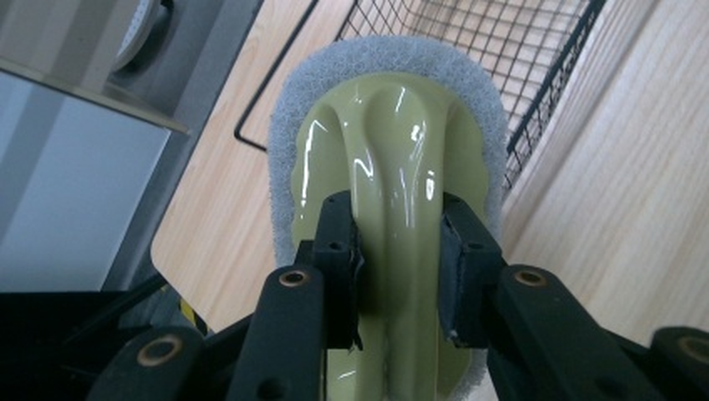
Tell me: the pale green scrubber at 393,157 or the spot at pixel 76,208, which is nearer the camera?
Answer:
pale green scrubber at 393,157
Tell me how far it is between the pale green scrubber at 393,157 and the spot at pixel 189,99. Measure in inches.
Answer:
62.9
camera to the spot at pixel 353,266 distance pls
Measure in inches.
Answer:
3.1
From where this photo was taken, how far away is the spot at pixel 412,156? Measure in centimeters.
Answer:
8.6
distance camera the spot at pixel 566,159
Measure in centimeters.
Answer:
24.5
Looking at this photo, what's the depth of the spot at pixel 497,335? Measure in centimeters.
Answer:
7.2
